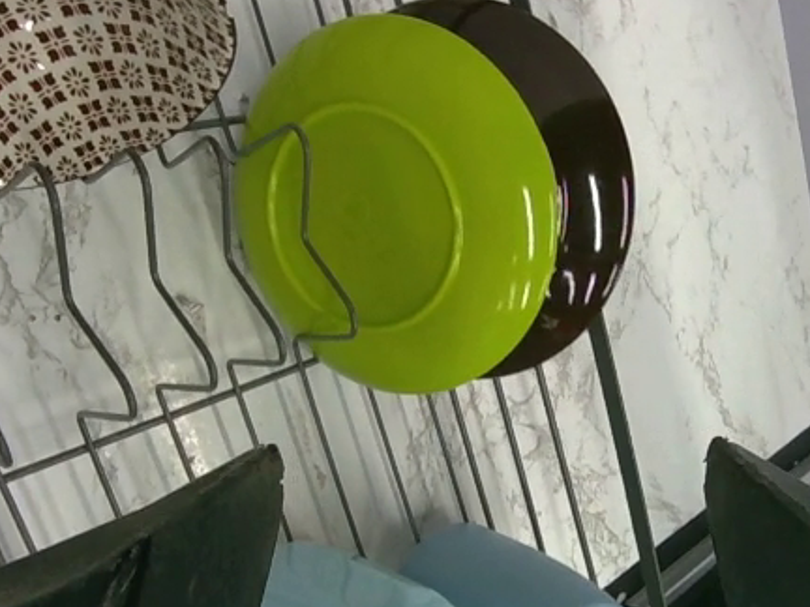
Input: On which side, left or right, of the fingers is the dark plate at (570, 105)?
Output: For the dark plate at (570, 105), it's right.
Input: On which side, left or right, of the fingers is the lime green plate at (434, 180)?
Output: For the lime green plate at (434, 180), it's left.
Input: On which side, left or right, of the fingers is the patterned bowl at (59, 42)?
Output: For the patterned bowl at (59, 42), it's left.
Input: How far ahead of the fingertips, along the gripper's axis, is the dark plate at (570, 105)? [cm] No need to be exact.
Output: 17 cm ahead.
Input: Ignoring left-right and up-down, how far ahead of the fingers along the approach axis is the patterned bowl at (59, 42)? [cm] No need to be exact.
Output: Approx. 17 cm.
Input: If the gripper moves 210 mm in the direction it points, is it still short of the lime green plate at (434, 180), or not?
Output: No
